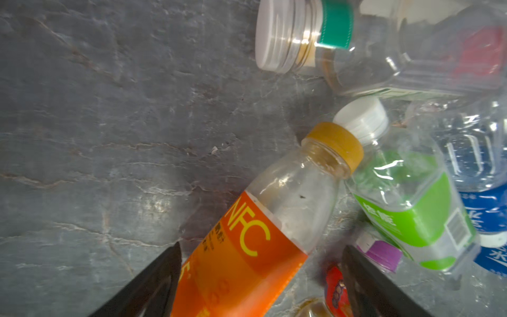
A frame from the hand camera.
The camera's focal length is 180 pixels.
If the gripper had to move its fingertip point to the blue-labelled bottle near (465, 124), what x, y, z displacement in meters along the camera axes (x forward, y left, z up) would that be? 0.044, -0.163, 0.074
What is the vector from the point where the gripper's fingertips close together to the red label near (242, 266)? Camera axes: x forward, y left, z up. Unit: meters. 0.003, 0.007, -0.006
